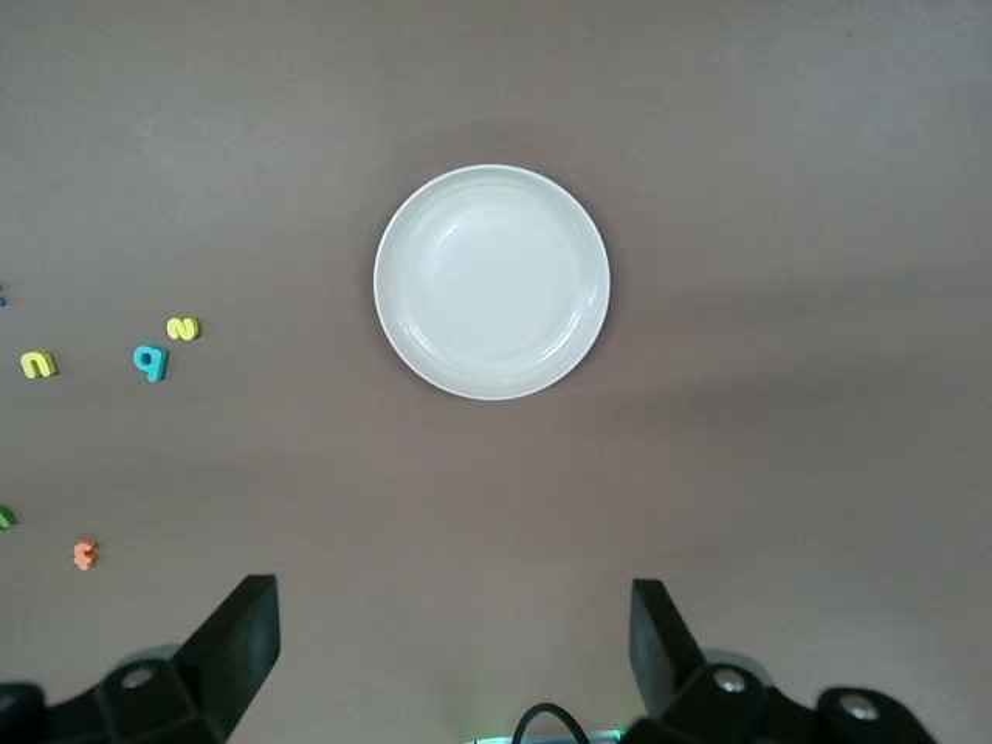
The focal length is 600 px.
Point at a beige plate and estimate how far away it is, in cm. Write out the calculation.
Pixel: (492, 282)
Edge pixels: (372, 282), (611, 282)
Apparent span = 611 - 372 = 239 px
Actual span ≈ 20.2 cm
Distance from the camera = focal length · actual span / apparent span = 600 · 20.2 / 239 = 50.7 cm
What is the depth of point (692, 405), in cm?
55.6
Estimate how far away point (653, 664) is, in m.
0.126
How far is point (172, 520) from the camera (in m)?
0.597
